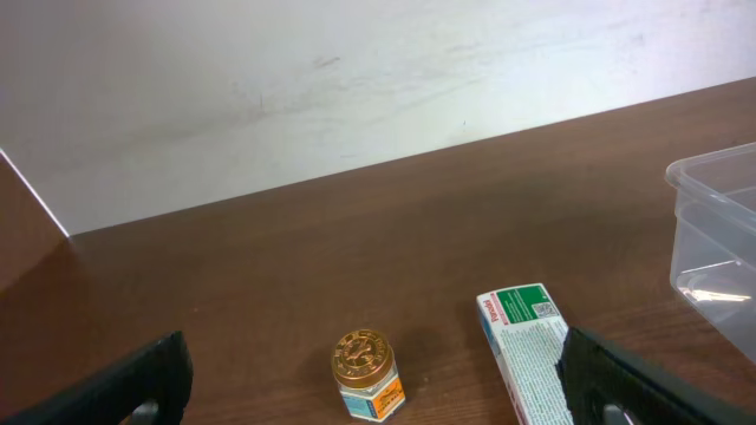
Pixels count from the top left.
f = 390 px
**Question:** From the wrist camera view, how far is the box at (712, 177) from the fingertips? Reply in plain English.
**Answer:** About 28.6 cm straight-line.

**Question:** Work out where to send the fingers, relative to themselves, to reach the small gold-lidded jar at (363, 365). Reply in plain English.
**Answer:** Travel 0.9 cm left, 11.5 cm down and 10.0 cm forward.

